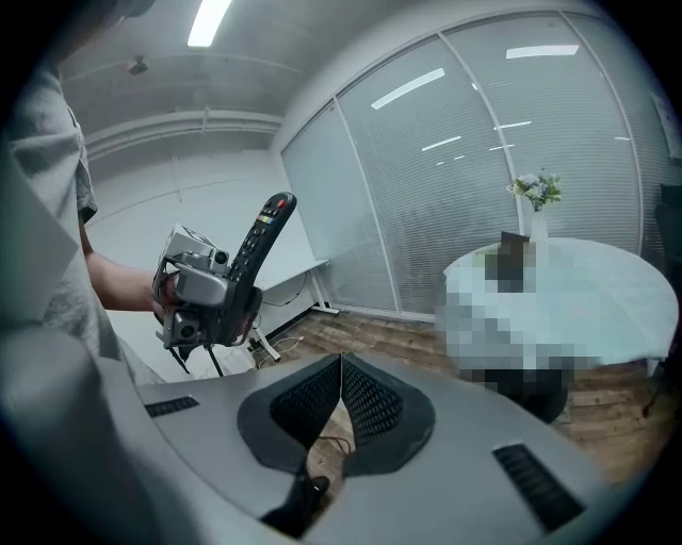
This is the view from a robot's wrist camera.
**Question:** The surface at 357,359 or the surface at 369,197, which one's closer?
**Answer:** the surface at 357,359

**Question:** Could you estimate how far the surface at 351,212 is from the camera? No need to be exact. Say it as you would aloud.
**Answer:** one hundred fifty-six centimetres

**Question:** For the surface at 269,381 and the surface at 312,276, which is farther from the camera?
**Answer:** the surface at 312,276

